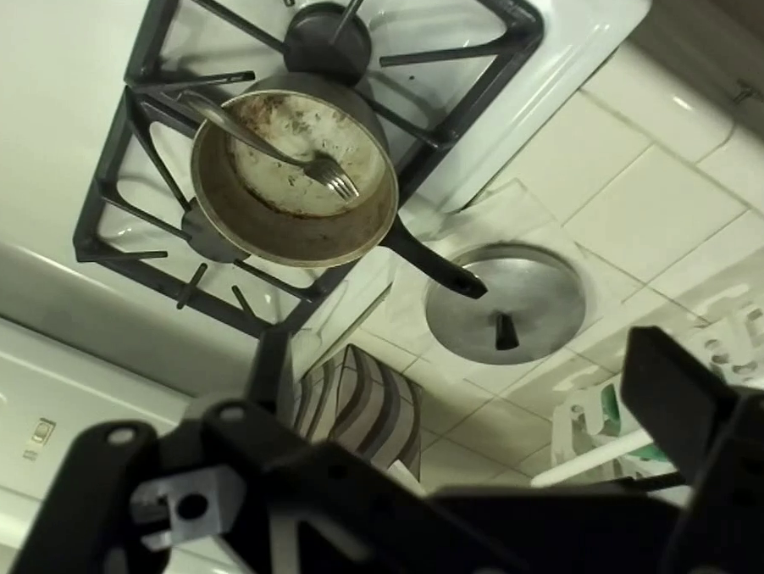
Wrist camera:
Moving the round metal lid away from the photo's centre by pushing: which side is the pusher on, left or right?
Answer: left
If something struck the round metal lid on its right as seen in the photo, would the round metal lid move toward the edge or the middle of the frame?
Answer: the middle
